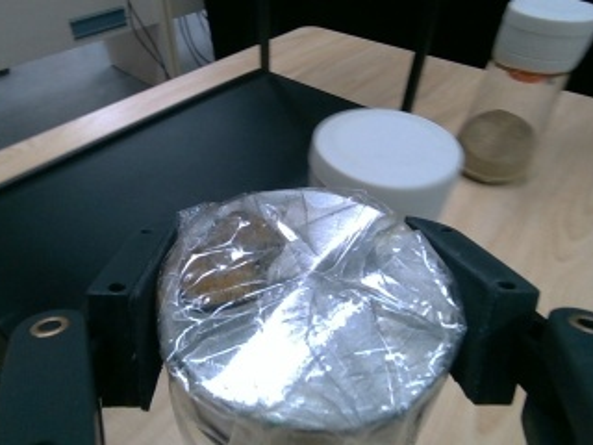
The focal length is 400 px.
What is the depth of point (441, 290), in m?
0.077
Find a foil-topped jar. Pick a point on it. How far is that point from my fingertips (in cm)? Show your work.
Where the fingertips would meet: pixel (284, 250), depth ≈ 11.4 cm
Foil-topped jar: pixel (310, 306), depth ≈ 7.1 cm
Forward = object depth - fingertip depth = 7.1 - 11.4 = -4.3 cm
Right of the fingertips ≈ 0.1 cm
Down from the fingertips ≈ 0.7 cm
Total distance = √(forward² + right² + down²) = √((-4.3)² + 0.1² + 0.7²) = 4.4 cm
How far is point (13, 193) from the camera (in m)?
0.342
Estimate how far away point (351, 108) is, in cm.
44.1
